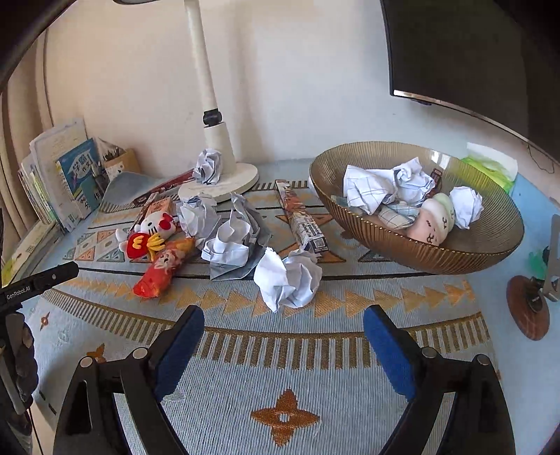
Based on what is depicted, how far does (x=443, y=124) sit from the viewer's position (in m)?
0.315

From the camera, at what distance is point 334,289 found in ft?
0.627

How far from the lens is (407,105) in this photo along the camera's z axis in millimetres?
314

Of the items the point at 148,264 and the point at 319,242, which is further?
the point at 148,264

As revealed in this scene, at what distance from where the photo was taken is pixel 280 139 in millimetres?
415

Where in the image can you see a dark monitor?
[472, 56]

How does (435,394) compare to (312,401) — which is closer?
(435,394)

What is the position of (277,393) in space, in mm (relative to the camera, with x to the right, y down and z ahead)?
(-3, 102, 126)

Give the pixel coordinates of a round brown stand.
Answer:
(528, 308)

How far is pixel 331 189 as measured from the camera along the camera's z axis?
264mm

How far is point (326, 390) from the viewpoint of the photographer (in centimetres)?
12.4

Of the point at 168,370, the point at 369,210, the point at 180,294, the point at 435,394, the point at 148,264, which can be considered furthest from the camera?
the point at 148,264

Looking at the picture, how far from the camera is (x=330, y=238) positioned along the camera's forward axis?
0.798 feet

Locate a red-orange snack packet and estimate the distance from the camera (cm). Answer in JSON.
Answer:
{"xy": [164, 267], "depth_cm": 19.8}

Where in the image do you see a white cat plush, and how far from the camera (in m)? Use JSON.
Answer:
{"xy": [149, 232], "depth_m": 0.252}

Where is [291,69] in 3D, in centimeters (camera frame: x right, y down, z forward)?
(1.7, -34.2, 30.9)

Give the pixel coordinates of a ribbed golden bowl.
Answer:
[490, 245]

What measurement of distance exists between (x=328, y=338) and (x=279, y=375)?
0.156ft

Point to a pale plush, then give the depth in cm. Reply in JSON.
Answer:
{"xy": [434, 222], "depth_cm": 17.1}

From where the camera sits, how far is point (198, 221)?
0.224 m

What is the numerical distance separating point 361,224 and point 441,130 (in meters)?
0.419

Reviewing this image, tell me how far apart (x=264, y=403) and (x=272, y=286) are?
85 millimetres

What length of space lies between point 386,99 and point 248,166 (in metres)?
0.317
